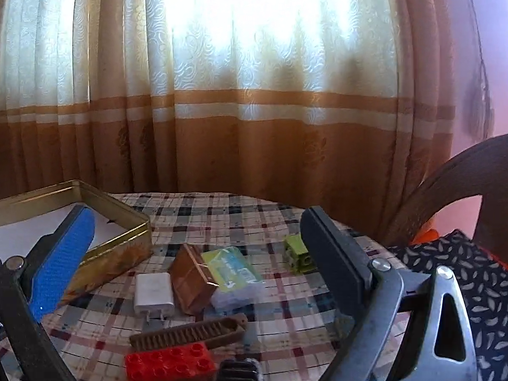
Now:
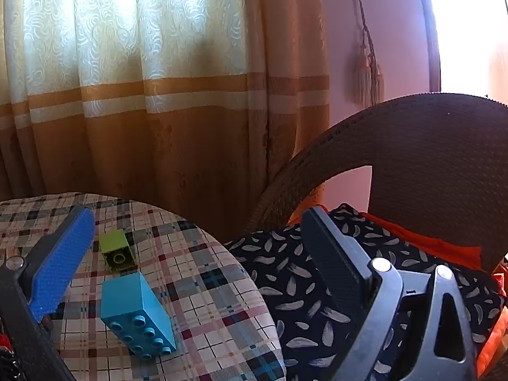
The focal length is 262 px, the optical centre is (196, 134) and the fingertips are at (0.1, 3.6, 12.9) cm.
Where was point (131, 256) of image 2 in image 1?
[312, 259]
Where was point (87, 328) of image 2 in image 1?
[286, 328]
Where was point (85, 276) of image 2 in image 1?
[268, 277]
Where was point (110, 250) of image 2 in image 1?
[301, 253]
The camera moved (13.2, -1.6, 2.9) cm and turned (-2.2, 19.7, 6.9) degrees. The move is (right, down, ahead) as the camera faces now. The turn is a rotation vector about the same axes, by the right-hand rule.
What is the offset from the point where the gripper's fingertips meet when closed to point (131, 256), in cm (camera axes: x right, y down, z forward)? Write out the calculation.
Match in image 1: (312, 259)
Lens distortion: too large to triangulate
Depth ≈ 25.9 cm
Right of the camera ≈ -7.1 cm
Down from the camera ≈ 13.4 cm
From the fingertips = (right, down, depth) − fingertips = (-7.1, 13.4, 25.9) − (0.1, 3.6, 12.9) = (-7.2, 9.8, 13.0) cm
Between the fingers? no
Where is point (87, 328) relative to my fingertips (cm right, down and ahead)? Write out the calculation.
Match in image 1: (286, 328)
Lens distortion: too large to triangulate
Depth ≈ 17.1 cm
Right of the camera ≈ -9.7 cm
Down from the camera ≈ 17.3 cm
From the fingertips = (right, down, depth) − fingertips = (-9.7, 17.3, 17.1) − (0.1, 3.6, 12.9) = (-9.8, 13.7, 4.2) cm
Between the fingers? no
